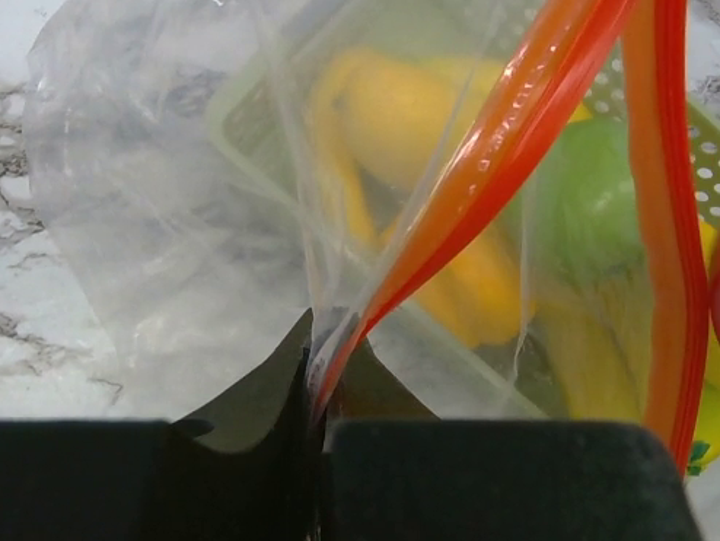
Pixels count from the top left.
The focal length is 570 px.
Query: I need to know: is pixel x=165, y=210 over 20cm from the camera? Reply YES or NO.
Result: YES
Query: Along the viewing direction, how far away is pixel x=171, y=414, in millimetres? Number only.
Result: 308
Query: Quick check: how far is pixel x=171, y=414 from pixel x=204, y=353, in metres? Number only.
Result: 0.036
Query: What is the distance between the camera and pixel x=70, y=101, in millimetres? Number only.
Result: 320
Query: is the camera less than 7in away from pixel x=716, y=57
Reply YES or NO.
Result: NO
